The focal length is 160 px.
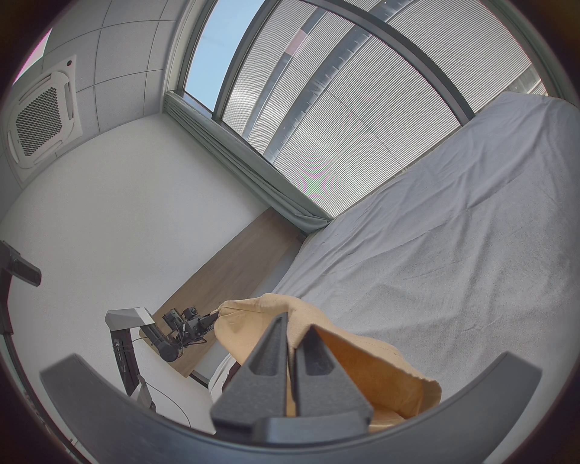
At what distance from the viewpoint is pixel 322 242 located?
108.0 centimetres

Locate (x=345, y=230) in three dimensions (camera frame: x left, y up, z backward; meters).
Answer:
(-0.339, 0.013, -0.914)

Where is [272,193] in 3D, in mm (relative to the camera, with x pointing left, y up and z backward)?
(154, 347, -1379)

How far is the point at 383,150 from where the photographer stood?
91.9 centimetres

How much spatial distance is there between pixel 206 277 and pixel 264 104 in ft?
4.758

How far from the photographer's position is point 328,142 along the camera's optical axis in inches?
42.29

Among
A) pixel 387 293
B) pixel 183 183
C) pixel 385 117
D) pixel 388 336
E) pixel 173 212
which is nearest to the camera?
pixel 388 336

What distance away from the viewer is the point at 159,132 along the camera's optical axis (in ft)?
4.278

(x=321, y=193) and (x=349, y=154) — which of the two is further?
(x=321, y=193)

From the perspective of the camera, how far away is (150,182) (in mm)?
1047

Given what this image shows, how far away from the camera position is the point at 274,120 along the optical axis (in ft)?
3.787

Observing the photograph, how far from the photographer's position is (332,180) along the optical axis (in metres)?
1.224

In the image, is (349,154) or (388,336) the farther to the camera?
(349,154)

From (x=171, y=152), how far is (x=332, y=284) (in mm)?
1877

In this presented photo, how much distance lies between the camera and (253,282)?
3.645 feet

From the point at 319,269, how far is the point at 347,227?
33.6 centimetres

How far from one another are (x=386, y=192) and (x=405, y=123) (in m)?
0.524

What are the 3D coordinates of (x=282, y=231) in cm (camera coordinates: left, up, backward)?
(6.5, 0.6, -146.0)

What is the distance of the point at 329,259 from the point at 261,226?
2.560ft

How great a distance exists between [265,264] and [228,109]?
1.572m

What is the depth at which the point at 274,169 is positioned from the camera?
128.9 centimetres

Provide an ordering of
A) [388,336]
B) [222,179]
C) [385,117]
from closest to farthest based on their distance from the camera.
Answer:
[388,336] → [385,117] → [222,179]

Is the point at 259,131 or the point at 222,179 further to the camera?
the point at 222,179
